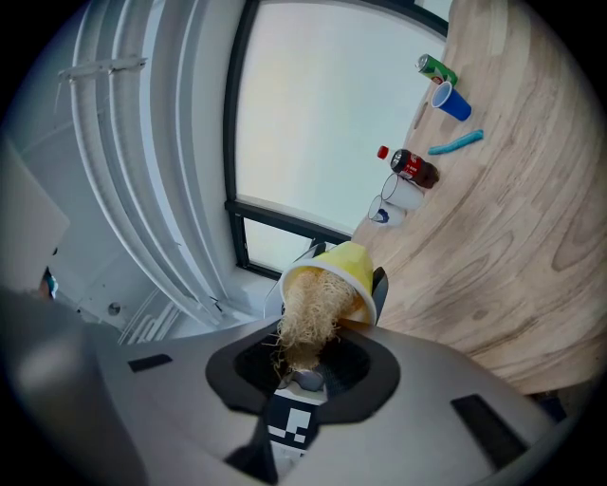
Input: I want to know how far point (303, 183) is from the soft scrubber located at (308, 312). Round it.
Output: 103cm
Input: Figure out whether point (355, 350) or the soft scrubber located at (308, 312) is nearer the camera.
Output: Point (355, 350)
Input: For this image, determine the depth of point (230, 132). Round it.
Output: 78cm
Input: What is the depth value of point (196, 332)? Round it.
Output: 182cm
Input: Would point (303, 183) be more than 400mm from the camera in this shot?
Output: Yes
